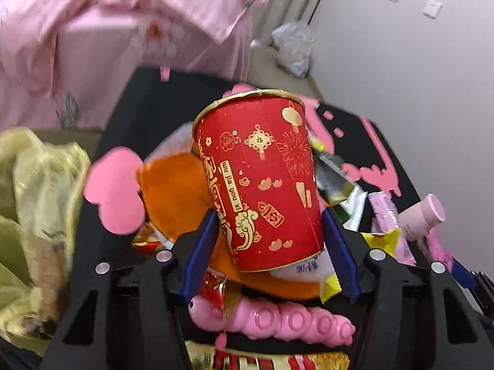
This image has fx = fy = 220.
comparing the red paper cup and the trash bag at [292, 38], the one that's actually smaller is the red paper cup.
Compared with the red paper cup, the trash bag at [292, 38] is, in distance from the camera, farther.
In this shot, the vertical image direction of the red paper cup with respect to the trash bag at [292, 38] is down.
